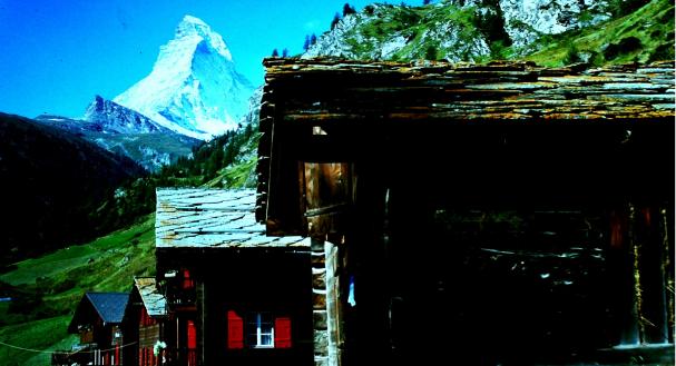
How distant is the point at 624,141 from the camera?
7.12 meters

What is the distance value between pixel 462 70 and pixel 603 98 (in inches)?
76.5

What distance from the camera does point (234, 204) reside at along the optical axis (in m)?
19.3

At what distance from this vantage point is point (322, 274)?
8672 millimetres

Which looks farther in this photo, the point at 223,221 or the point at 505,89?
the point at 223,221

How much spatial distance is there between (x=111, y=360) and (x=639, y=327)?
54.6 meters

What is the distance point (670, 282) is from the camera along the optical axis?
6.95 meters

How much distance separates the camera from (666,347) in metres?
6.91

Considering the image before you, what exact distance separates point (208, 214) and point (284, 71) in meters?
11.3

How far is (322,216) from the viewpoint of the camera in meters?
8.09

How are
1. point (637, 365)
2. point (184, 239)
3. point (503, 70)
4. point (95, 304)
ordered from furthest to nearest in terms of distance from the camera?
point (95, 304) > point (184, 239) > point (503, 70) > point (637, 365)

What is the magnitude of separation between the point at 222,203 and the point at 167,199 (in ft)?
5.69

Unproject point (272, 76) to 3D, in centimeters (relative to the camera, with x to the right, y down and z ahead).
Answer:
(-82, -133, 782)

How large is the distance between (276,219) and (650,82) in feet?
19.5

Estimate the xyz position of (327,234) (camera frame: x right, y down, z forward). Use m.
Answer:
(-0.12, 0.64, 7.77)

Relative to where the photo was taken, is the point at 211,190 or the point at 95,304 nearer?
the point at 211,190

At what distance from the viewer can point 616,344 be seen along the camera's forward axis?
7.03 meters

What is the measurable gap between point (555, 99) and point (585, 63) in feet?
7.51

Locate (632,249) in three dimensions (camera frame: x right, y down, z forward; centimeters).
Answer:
(329, 75, 702)

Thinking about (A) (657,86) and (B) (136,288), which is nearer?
(A) (657,86)

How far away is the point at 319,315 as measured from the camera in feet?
27.5

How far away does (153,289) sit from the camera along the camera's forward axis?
35938 millimetres

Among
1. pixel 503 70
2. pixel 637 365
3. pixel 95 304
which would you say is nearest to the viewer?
pixel 637 365
